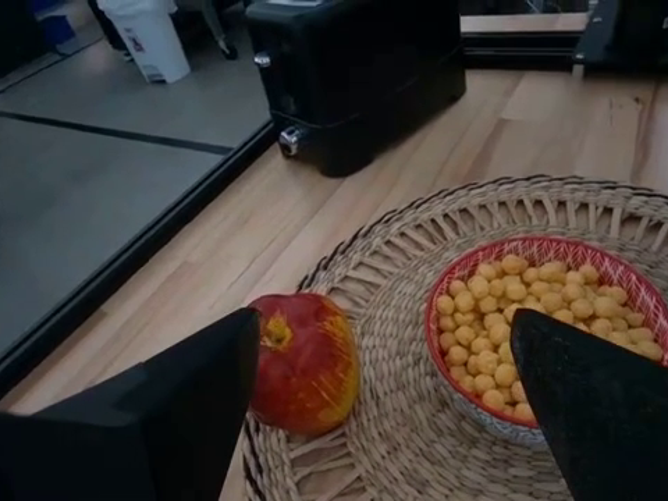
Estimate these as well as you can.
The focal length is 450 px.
Compare the depth of the spot at x=150, y=210 and the spot at x=248, y=54; which is closer to the camera? -> The spot at x=150, y=210
Which is closest to the camera between the spot at x=242, y=74 and the spot at x=479, y=334? -> The spot at x=479, y=334
How far is the spot at x=479, y=334 to the spot at x=150, y=210 (m)? -> About 2.16 m
